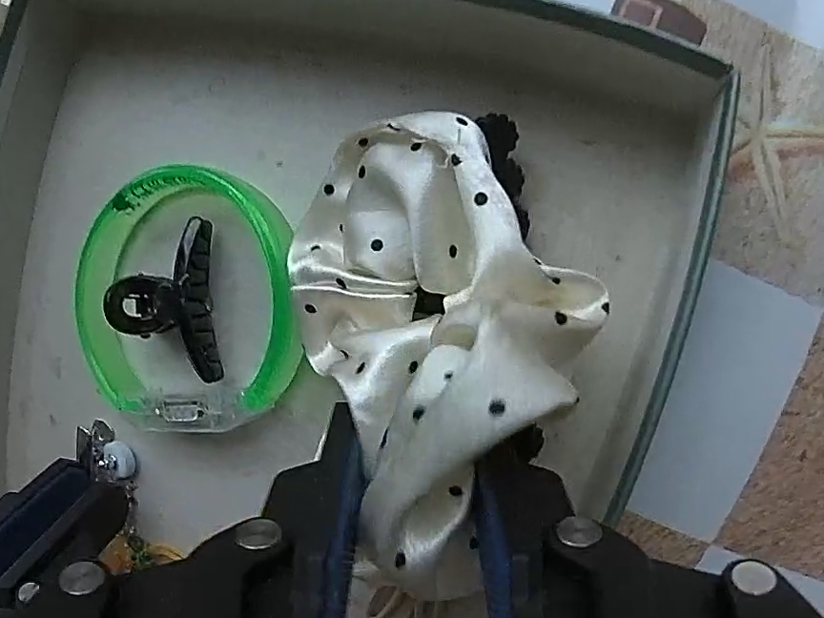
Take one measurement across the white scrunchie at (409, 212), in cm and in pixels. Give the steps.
Actual size ≈ 5.2 cm
Opposite edges: (338, 381), (607, 308)
Size in the image = √((607 − 338)² + (381 − 308)²) = 279 px
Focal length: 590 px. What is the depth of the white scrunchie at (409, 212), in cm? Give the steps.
Distance = focal length × actual size / size in the image = 590 × 5.2 / 279 = 11.0 cm
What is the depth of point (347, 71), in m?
0.148
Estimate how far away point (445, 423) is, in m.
0.092
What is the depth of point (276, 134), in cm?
15.4
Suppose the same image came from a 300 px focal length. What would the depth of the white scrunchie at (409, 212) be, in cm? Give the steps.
Distance = focal length × actual size / size in the image = 300 × 5.2 / 279 = 5.6 cm
